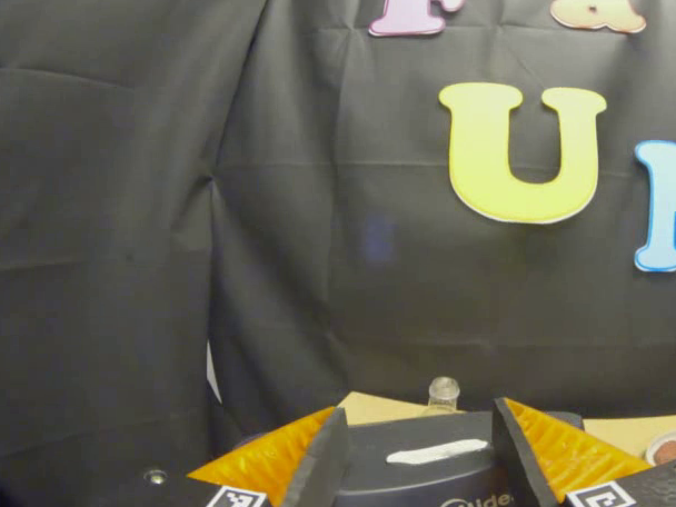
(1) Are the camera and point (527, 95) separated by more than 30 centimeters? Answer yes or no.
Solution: yes
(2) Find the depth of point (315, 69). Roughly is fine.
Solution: About 79 centimeters.
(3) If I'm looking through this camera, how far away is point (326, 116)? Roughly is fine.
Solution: It's 77 centimeters away.
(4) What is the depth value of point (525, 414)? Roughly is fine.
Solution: I'd say 13 centimeters.
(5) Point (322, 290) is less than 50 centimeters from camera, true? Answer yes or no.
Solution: no
